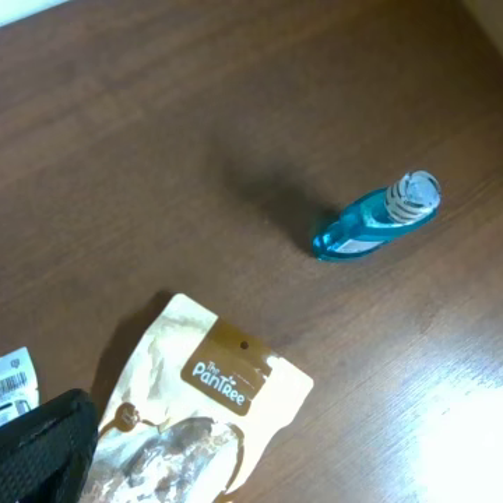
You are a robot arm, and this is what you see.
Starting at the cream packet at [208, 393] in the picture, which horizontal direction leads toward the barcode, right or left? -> left
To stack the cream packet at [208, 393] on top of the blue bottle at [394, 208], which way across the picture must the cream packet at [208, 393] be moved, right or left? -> right
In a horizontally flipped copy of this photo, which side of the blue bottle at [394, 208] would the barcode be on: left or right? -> right
